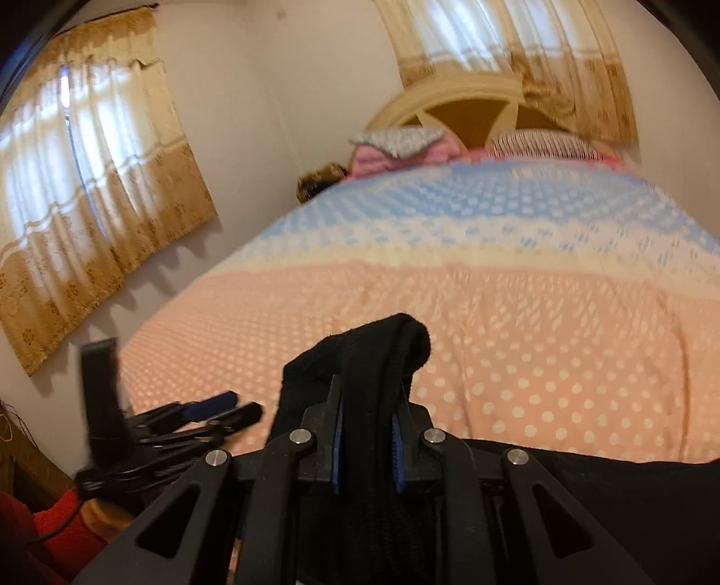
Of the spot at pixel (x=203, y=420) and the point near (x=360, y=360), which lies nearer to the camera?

The point near (x=360, y=360).

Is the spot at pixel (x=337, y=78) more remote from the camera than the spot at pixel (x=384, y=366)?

Yes.

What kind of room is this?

A bedroom

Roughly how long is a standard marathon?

About 42 kilometres

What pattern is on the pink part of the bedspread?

It has a pattern of white polka dots.

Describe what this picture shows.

A black gripper holds a piece of black fabric in front of a large bed with a colourful bedspread, with curtained windows on the walls behind.

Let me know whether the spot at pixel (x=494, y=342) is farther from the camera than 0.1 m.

Yes.

